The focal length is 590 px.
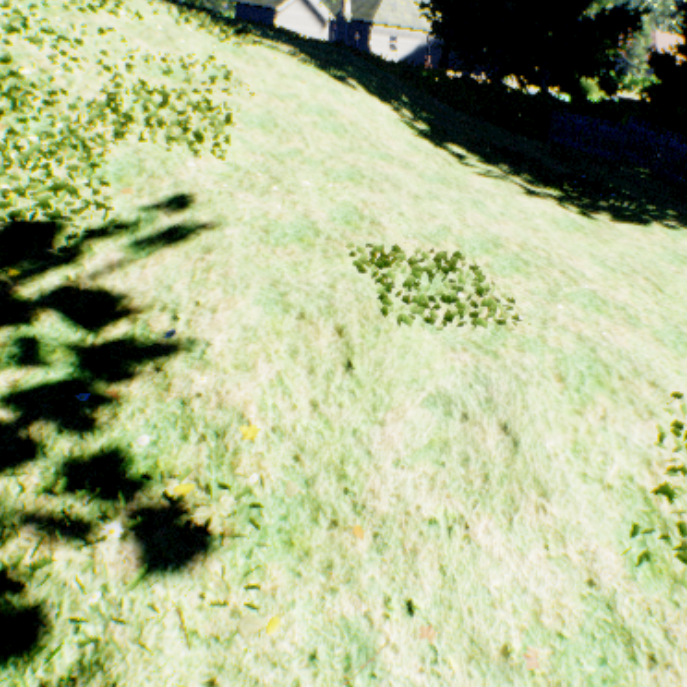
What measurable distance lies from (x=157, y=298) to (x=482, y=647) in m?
3.35

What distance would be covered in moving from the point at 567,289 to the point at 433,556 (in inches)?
128

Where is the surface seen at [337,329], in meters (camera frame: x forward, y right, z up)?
(4.51, -0.02, 0.12)

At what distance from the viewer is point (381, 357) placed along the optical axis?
4.45 metres

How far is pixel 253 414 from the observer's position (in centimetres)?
382

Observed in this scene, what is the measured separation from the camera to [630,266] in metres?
6.56

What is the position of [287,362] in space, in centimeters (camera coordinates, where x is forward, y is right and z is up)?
(426, -36, -11)

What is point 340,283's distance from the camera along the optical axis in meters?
4.94

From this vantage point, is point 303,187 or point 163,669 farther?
point 303,187

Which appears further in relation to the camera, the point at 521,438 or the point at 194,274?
the point at 194,274

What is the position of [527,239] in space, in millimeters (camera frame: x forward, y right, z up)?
(6672, 2187, 1252)

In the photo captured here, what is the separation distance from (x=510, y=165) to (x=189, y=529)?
27.7 feet

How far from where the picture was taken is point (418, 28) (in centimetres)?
5849

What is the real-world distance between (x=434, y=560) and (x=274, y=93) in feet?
24.4

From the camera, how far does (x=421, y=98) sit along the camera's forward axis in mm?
13052

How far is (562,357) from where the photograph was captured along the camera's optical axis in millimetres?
4526

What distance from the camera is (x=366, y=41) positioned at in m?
57.9

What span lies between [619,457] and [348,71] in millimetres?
10266

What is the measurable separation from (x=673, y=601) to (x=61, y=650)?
10.7 feet

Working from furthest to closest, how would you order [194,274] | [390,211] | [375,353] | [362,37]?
[362,37]
[390,211]
[194,274]
[375,353]

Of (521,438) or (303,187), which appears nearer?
(521,438)

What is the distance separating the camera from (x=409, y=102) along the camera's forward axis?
11982 mm

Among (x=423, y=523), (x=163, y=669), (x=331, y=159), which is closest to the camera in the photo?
(x=163, y=669)
